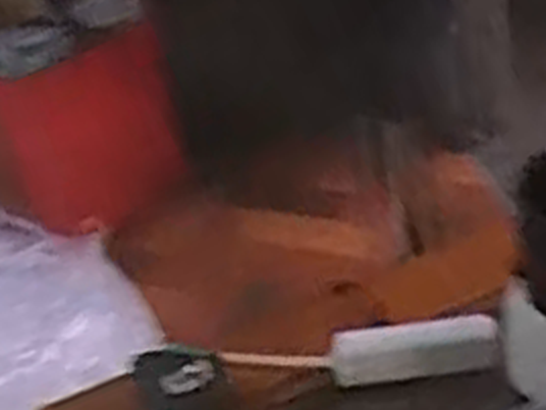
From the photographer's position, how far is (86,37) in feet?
6.86

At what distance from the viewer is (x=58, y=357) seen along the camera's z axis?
5.863 feet

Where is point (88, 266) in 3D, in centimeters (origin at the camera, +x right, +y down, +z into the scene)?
(-27.2, 9.1, 194.3)

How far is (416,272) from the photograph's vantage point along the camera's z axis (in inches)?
44.69

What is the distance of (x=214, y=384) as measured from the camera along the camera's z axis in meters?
1.01

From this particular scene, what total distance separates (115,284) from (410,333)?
96.2 centimetres

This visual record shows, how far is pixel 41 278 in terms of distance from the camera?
1.90m

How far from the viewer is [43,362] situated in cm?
174.4

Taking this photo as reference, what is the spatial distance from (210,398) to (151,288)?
1.06 meters

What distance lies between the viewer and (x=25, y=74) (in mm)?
2089

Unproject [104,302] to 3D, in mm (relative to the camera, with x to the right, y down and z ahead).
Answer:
(-243, 142, 1901)

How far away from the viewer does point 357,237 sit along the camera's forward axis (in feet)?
6.79

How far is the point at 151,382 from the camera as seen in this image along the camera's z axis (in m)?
1.03

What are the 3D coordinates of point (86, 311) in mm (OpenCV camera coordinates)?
(-267, 153, 1890)
